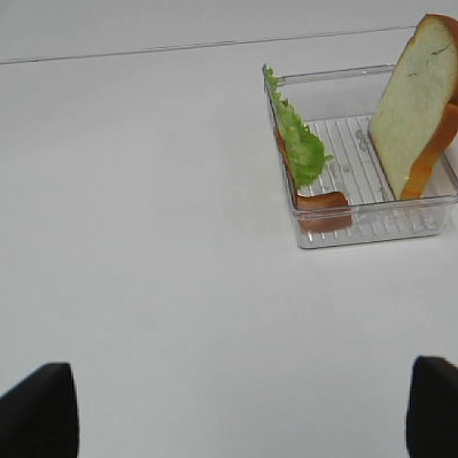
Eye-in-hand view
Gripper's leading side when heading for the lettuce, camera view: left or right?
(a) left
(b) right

(b) right

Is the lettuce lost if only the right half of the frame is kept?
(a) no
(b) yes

(a) no

